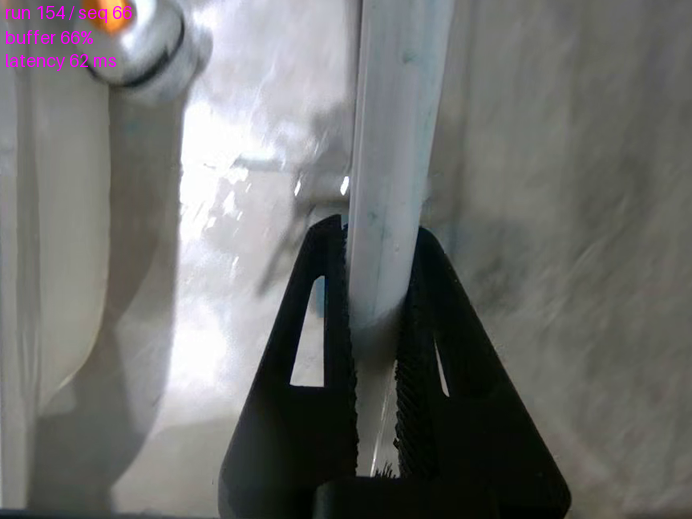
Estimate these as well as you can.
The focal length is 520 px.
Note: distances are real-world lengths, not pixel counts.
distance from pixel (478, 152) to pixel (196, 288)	41 centimetres
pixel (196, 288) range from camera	66 centimetres
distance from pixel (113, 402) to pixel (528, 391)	59 centimetres
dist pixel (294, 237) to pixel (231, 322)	14 centimetres
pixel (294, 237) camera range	67 centimetres
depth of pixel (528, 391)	77 centimetres
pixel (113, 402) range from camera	67 centimetres
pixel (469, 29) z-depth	66 centimetres
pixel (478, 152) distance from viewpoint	69 centimetres
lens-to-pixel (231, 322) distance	68 centimetres
